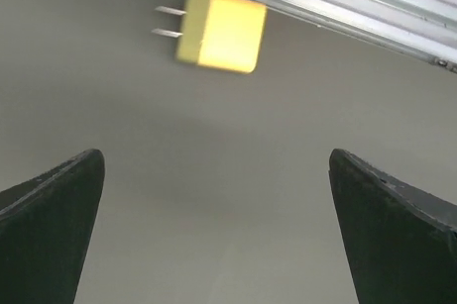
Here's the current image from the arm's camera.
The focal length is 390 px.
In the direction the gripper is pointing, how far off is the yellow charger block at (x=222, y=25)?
10 centimetres

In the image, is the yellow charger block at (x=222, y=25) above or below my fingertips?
above

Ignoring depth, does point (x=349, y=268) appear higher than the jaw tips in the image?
no

